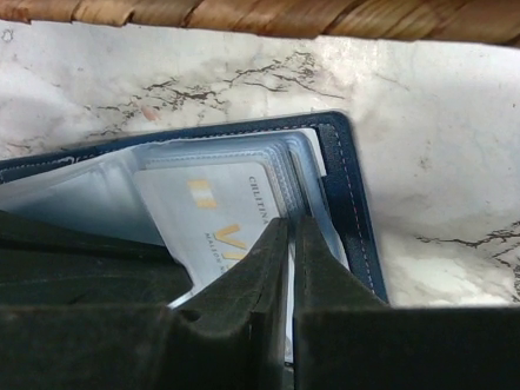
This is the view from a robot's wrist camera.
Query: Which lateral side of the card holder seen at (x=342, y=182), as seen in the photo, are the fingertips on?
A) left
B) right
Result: A
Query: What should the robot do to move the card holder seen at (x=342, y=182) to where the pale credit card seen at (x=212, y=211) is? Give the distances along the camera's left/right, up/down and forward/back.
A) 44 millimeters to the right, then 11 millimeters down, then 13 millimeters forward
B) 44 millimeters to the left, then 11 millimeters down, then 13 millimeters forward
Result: B
